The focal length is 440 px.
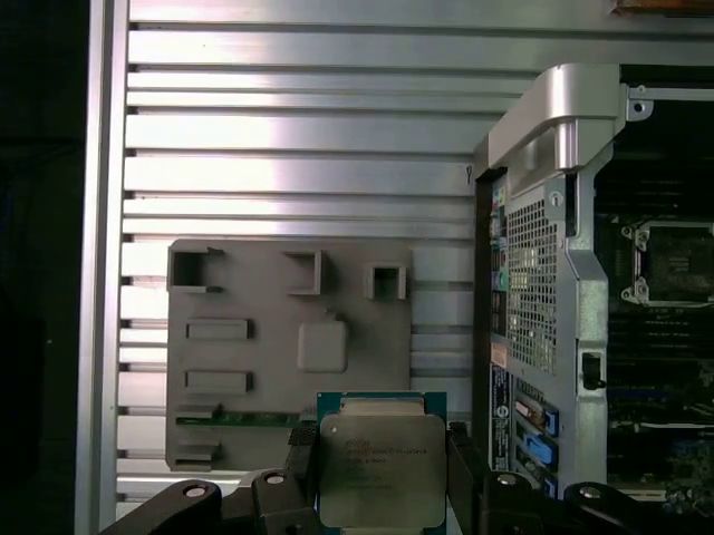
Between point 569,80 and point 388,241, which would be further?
point 388,241

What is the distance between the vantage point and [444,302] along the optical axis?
40.7 centimetres

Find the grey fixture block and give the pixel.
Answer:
[291,347]

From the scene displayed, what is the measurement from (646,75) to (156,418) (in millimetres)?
449

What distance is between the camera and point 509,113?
306 mm

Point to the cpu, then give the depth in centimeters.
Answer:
[379, 461], 14.8 centimeters

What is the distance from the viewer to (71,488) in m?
1.234

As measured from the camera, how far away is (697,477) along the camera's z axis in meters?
0.383

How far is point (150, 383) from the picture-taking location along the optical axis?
0.405m

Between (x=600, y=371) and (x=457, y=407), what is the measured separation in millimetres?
187

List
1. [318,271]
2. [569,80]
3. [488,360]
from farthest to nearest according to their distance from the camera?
[488,360] > [318,271] > [569,80]

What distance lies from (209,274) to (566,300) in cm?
29.4

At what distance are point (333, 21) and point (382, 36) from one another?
0.158 ft

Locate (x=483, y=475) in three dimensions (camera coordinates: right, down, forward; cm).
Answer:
(3.5, 5.6, 12.1)

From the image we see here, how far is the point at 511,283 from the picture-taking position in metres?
0.342

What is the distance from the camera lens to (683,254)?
0.384 m

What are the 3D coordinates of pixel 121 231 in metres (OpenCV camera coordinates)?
(-0.218, -0.038, 0.410)

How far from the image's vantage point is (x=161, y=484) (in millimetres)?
399

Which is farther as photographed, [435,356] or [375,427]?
[435,356]
